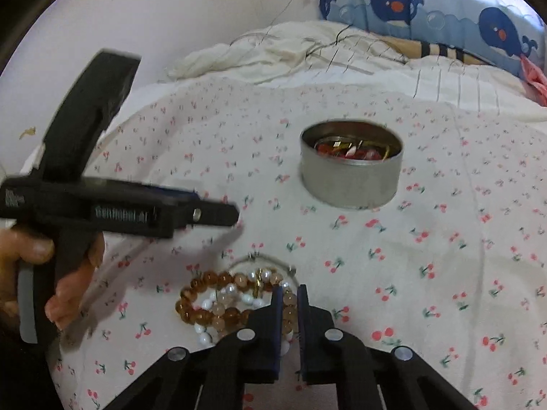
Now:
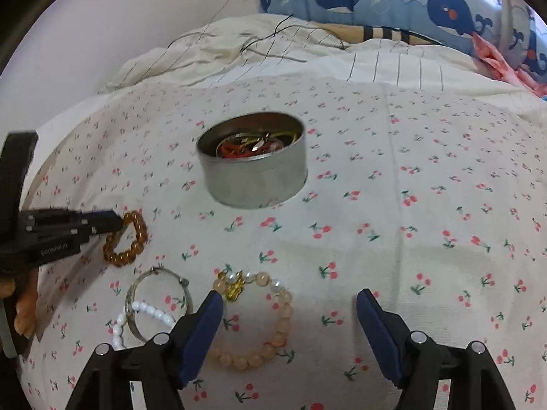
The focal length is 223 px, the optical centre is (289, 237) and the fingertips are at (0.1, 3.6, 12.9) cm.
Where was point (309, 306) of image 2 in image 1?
[413, 300]
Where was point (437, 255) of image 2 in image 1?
[508, 266]
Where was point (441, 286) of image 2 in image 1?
[510, 292]
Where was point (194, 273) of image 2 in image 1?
[302, 264]
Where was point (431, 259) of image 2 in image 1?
[504, 268]
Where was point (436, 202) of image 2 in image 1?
[504, 221]
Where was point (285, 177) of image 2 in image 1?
[385, 184]
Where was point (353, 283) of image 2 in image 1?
[448, 283]
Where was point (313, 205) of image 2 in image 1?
[409, 213]
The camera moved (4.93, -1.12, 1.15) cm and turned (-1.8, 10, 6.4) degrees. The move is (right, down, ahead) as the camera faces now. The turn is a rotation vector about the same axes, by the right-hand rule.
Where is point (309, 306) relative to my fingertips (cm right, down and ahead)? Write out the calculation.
Same point in image 1: (413, 300)
Lens distortion: too large to triangulate
Depth by eye ≈ 12.4 cm
Right of the camera ≈ 1.2 cm
Down from the camera ≈ 4.0 cm
From the fingertips = (right, down, depth) - fingertips = (1.2, 4.0, 12.4) - (0.1, 3.6, 12.9) = (1.1, 0.4, -0.5) cm
Is that point where the fingertips would close? yes
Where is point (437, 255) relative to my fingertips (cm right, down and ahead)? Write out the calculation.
Same point in image 1: (508, 266)
Lens distortion: large, but it mostly cancels out here
Corrected for the turn = (508, 266) rotated by (1.8, -10, -6.4) degrees = (443, 236)
Parallax in y = 236 - 255 = -19 px
Pixels from centre = 236 - 237 = -1 px
Depth = (focal length * move down - pixels from centre * move ahead) / parallax = (223 * (-1.12) - (-1) * 1.15) / (-19) = (-249.76 - (-1.15)) / (-19) = -248.61 / (-19) = 13.1 cm
Right of the camera ≈ 10.4 cm
Down from the camera ≈ 1.3 cm
From the fingertips = (right, down, depth) - fingertips = (10.4, 1.3, 13.1) - (0.1, 3.6, 12.9) = (10.3, -2.3, 0.2) cm
Is that point where the fingertips would close? no
